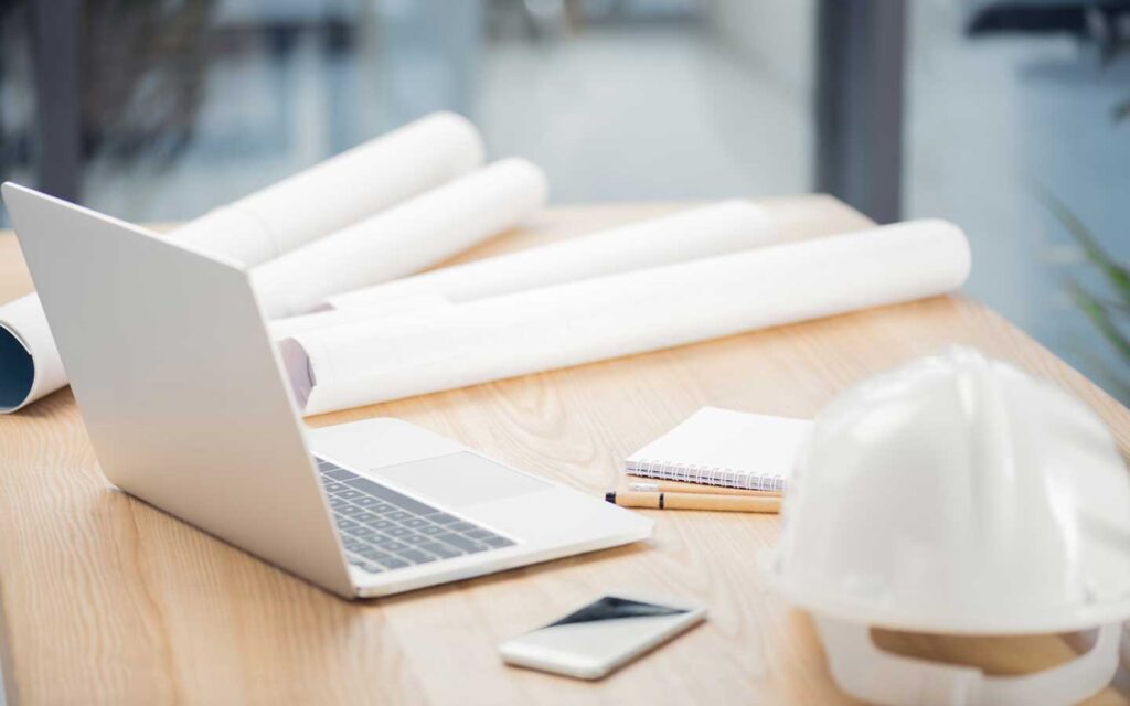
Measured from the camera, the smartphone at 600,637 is 151 cm away.
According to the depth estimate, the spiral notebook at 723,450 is 181 cm from the camera.
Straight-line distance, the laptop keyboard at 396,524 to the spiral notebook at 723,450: 29 cm.
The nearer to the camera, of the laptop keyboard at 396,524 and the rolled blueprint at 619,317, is the laptop keyboard.
